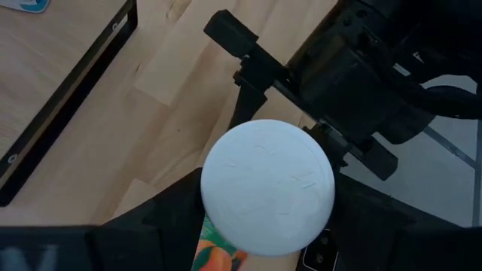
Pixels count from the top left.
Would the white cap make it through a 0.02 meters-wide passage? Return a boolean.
False
